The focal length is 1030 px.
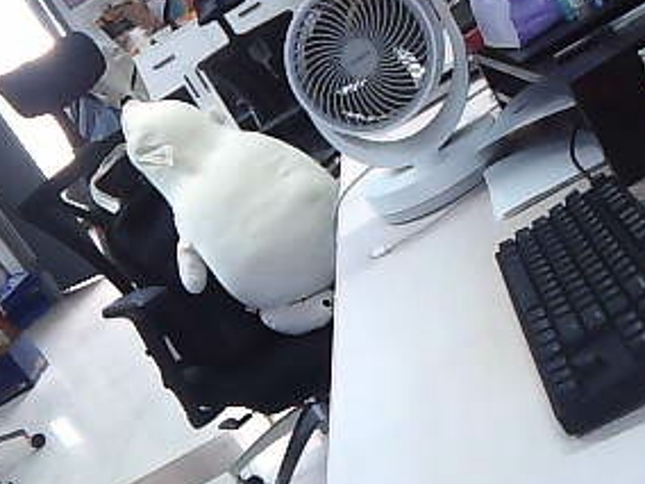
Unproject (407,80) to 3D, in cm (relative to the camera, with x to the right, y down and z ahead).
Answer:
(10.5, -19.8, 128.9)

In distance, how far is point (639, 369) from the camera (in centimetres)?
65.5

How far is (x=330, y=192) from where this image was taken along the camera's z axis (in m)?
2.09

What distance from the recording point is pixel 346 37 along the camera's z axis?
1.30m

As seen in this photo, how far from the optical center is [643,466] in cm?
60.6

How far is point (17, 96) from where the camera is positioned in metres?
2.52

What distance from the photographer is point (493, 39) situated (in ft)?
4.08

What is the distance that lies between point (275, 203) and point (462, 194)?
31.66 inches

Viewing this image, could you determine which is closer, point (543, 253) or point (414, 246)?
point (543, 253)

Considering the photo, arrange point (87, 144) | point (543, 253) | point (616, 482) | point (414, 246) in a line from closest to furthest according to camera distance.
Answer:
point (616, 482)
point (543, 253)
point (414, 246)
point (87, 144)

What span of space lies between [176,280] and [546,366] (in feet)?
5.37

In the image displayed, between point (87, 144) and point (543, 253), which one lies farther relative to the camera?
point (87, 144)

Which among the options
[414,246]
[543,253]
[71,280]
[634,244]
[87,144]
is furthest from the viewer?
[71,280]

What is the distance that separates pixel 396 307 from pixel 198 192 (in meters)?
1.10

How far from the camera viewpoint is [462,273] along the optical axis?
1063 mm

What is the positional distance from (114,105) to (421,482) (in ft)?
6.78

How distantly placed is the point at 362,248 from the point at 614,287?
61.4 cm

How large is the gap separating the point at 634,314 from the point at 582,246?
0.16m

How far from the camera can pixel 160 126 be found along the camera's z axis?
215.9 cm

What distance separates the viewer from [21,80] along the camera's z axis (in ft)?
8.19

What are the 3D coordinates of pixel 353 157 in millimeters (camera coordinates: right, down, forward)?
(40, -107, 1333)

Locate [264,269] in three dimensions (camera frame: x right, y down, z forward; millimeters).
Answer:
(-116, 55, 2069)
